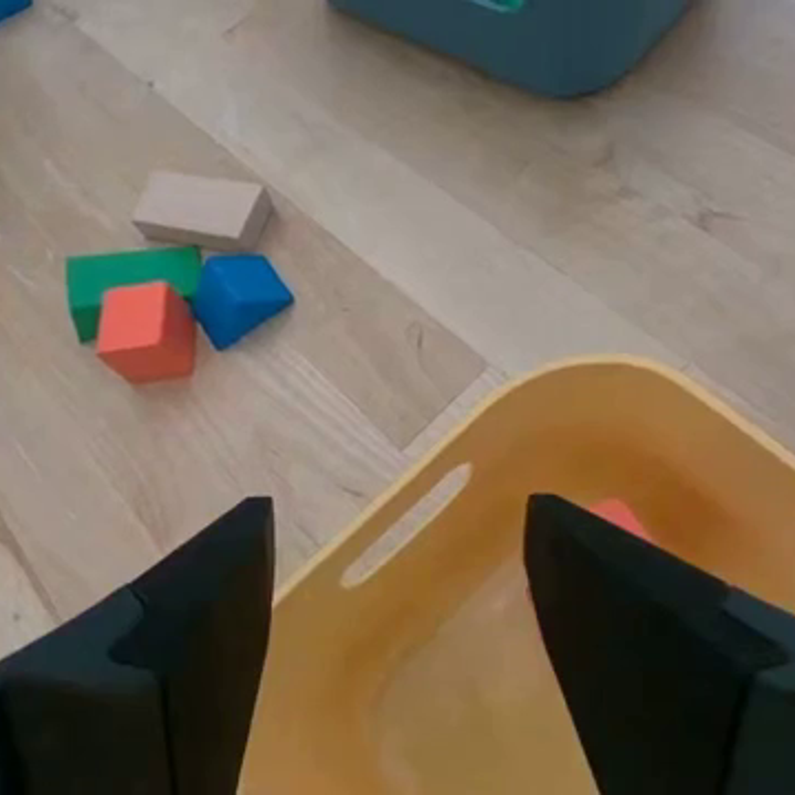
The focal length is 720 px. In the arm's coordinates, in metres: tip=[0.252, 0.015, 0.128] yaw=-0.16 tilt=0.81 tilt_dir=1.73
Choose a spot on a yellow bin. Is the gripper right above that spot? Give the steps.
Yellow bin: pixel (409, 707)
Going straight down, the gripper lands at: (494, 617)
Gap right in the image ≈ -0.029 m
Gap up in the image ≈ -0.028 m
Image right, in the arm's axes = (cos(yaw), sin(yaw)) = (cos(-0.16), sin(-0.16)) = (0.987, -0.159)
Image up, in the arm's axes = (-sin(yaw), cos(yaw)) = (0.159, 0.987)
Move = gap right · image right + gap up · image up = -0.029 · (0.987, -0.159) + (-0.028) · (0.159, 0.987) = (-0.033, -0.023) m
Goal = tip + move = (0.252, 0.015) + (-0.033, -0.023) = (0.219, -0.008) m
Distance to move = √((-0.033)² + (-0.023)²) = 0.040 m
Lined up (within 0.02 m)? 0.040 ≥ 0.02, so no
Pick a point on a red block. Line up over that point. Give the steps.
Red block: pixel (144, 343)
Going straight down, the gripper lands at: (494, 617)
Gap right in the image ≈ -0.123 m
Gap up in the image ≈ 0.104 m
Image right, in the arm's axes = (cos(yaw), sin(yaw)) = (cos(-0.16), sin(-0.16)) = (0.987, -0.159)
Image up, in the arm's axes = (-sin(yaw), cos(yaw)) = (0.159, 0.987)
Move = gap right · image right + gap up · image up = -0.123 · (0.987, -0.159) + 0.104 · (0.159, 0.987) = (-0.105, 0.122) m
Goal = tip + move = (0.252, 0.015) + (-0.105, 0.122) = (0.147, 0.137) m
Distance to move = √((-0.105)² + 0.122²) = 0.161 m
Lined up before the move (within 0.02 m)? 0.161 ≥ 0.02, so no
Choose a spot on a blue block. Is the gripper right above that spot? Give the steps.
Blue block: pixel (244, 297)
Going straight down, the gripper lands at: (494, 617)
Gap right in the image ≈ -0.088 m
Gap up in the image ≈ 0.126 m
Image right, in the arm's axes = (cos(yaw), sin(yaw)) = (cos(-0.16), sin(-0.16)) = (0.987, -0.159)
Image up, in the arm's axes = (-sin(yaw), cos(yaw)) = (0.159, 0.987)
Move = gap right · image right + gap up · image up = -0.088 · (0.987, -0.159) + 0.126 · (0.159, 0.987) = (-0.067, 0.138) m
Goal = tip + move = (0.252, 0.015) + (-0.067, 0.138) = (0.185, 0.153) m
Distance to move = √((-0.067)² + 0.138²) = 0.153 m
Lined up (within 0.02 m)? 0.153 ≥ 0.02, so no
